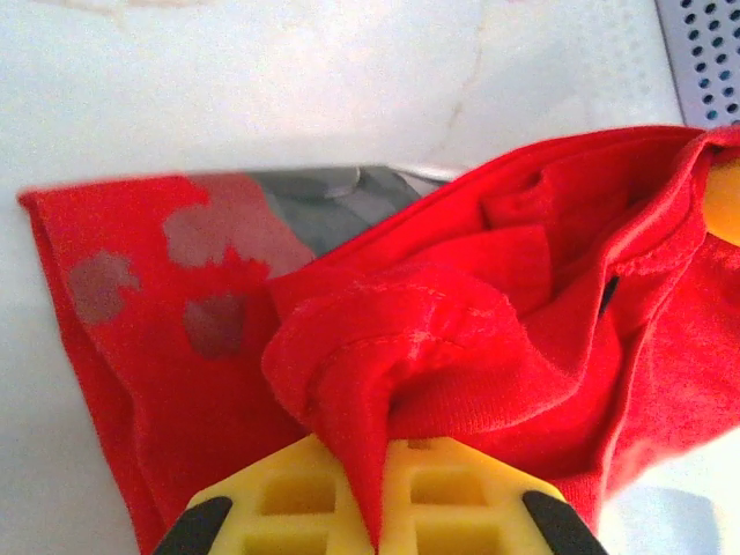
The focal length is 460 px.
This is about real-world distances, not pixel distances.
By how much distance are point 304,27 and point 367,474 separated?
16.5cm

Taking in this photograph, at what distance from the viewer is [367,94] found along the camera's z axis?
0.616 ft

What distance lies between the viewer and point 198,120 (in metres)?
0.14

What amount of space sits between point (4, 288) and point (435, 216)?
121mm

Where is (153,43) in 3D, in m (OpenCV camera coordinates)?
(-0.066, -0.071, 0.137)

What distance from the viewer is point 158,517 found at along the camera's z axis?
0.382 ft

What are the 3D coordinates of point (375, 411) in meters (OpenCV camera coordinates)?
(0.001, 0.021, 0.071)

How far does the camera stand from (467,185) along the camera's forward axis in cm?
15.5

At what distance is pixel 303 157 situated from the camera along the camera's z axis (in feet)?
0.54

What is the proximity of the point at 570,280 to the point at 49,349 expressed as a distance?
0.15m

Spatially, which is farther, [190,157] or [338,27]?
[338,27]

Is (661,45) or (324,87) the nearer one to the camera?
(324,87)

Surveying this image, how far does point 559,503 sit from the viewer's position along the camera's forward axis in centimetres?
6.1

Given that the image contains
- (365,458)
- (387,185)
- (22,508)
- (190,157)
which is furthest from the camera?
(387,185)

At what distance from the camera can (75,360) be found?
114 mm

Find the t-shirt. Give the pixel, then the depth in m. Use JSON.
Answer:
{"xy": [520, 347], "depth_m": 0.087}

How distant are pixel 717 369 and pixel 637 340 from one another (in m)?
0.06

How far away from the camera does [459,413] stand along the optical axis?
7.9cm
